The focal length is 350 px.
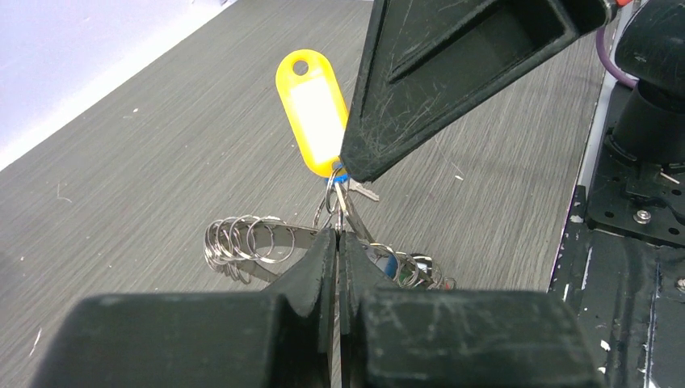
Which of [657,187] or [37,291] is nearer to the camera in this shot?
[657,187]

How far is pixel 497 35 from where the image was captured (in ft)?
0.356

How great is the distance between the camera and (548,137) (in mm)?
349

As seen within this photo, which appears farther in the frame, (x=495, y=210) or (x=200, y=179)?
(x=200, y=179)

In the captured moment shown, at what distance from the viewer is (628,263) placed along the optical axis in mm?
256

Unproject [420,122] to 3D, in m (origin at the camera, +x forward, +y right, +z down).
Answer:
(0.118, 0.026, -0.025)

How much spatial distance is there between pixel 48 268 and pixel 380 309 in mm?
466

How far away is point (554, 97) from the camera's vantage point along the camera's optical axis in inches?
15.13

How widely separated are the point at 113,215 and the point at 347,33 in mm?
434

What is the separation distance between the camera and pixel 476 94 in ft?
0.360

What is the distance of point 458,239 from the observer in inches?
11.69

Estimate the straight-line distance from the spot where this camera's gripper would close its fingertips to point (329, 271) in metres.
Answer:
0.052

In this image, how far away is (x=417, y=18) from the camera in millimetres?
112

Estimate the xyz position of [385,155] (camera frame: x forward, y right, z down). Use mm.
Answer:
(120, 15, -14)

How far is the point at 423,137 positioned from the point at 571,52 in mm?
436

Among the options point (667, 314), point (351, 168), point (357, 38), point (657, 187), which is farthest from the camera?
point (357, 38)

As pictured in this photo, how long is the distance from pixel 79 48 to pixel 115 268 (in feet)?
1.453

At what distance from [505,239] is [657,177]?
5.33 inches

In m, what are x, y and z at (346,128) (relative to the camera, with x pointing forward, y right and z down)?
(0.123, 0.002, -0.024)

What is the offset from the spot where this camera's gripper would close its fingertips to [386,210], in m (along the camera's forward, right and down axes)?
(0.182, 0.044, -0.004)

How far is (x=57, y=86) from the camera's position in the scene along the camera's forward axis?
0.567 m

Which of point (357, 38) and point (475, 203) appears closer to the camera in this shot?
point (475, 203)

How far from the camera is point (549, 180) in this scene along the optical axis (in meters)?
0.317

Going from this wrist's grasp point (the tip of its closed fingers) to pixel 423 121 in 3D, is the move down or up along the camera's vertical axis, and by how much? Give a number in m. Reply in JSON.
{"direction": "up", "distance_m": 0.043}

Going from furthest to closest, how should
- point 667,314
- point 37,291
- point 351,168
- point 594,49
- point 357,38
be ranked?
1. point 357,38
2. point 594,49
3. point 37,291
4. point 667,314
5. point 351,168

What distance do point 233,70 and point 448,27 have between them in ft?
1.715

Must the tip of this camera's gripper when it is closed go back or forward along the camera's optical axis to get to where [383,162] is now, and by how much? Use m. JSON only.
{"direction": "back", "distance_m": 0.029}
